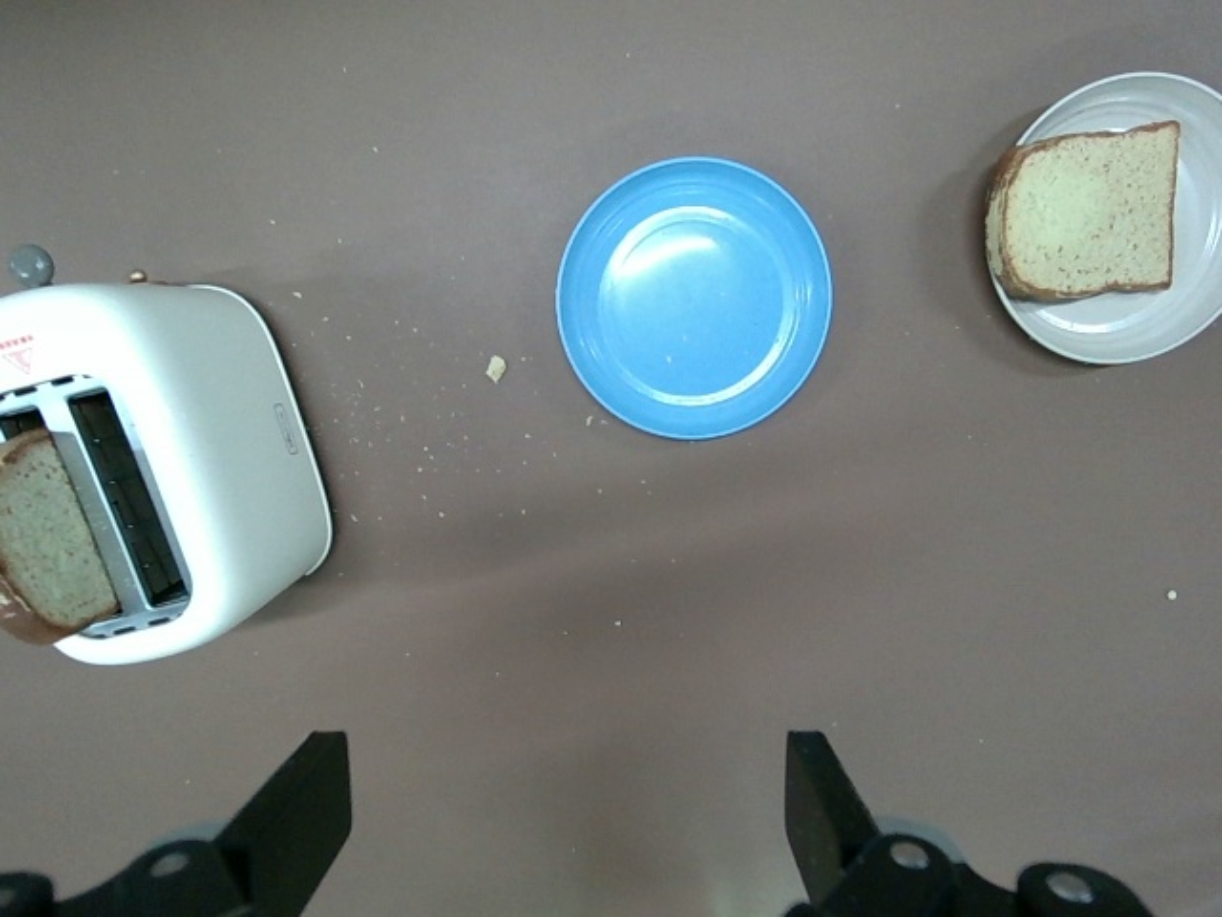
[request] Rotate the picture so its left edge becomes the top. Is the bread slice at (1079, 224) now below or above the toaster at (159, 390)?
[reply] below
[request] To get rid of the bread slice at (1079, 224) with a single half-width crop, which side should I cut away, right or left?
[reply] right
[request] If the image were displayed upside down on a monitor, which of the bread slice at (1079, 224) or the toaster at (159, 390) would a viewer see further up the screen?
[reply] the toaster
